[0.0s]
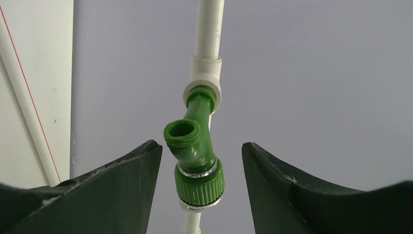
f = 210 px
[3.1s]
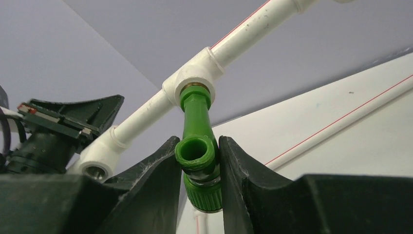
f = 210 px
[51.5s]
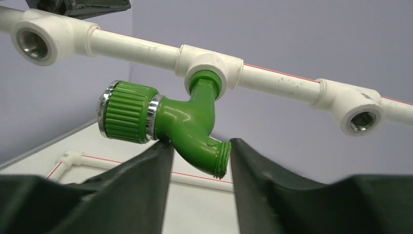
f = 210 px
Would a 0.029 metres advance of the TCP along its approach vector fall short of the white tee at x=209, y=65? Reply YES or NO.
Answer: YES
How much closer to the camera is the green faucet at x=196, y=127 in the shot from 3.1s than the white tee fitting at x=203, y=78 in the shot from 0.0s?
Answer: 0.071 metres
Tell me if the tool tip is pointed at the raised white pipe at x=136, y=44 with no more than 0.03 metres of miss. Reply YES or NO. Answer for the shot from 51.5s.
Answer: NO
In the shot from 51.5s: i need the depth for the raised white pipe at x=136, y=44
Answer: about 0.201 metres
